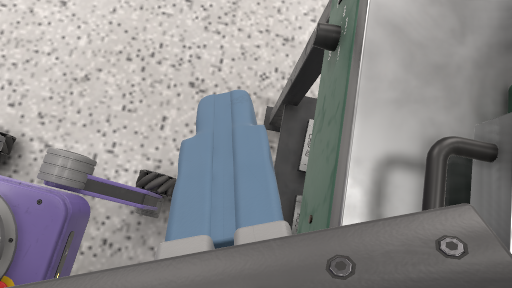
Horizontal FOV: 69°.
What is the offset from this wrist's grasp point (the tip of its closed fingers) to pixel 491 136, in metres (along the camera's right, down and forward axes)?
(0.159, 0.004, 0.083)

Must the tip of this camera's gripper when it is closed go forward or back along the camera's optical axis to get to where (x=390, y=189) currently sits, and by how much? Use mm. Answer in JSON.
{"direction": "forward", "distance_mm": 121}

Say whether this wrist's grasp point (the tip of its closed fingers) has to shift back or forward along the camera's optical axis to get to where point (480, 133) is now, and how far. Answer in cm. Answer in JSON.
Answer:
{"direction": "forward", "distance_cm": 9.4}

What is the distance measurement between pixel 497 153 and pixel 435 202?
0.052 metres

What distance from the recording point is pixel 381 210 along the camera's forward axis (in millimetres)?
270

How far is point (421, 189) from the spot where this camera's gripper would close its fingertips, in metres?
0.186

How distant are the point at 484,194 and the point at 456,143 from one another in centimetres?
3.8

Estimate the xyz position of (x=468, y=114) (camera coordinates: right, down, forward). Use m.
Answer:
(0.166, -0.023, 0.292)

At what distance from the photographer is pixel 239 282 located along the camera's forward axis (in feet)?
0.201

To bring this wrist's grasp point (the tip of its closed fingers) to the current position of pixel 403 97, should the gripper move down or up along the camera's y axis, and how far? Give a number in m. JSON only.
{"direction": "up", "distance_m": 0.027}

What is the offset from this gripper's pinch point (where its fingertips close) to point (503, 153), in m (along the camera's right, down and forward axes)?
(0.157, 0.014, 0.070)

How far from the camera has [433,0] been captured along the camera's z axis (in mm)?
309

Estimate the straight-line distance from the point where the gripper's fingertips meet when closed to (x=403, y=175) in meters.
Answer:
0.175

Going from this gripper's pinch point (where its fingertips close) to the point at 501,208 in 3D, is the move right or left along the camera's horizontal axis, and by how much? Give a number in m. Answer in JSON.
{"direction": "right", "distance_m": 0.152}

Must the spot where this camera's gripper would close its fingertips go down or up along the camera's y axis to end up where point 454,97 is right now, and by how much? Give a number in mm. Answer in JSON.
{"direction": "up", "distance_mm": 28}

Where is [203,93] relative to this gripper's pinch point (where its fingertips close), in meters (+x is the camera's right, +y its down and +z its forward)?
(-0.141, -0.137, 0.929)

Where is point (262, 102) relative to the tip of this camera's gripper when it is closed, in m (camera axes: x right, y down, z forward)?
(0.029, -0.112, 0.942)

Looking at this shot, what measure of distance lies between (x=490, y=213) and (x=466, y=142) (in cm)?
4.4

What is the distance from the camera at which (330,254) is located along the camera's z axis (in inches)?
2.46

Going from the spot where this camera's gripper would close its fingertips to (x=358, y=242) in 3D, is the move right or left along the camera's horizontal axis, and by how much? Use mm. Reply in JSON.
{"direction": "right", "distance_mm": 28}
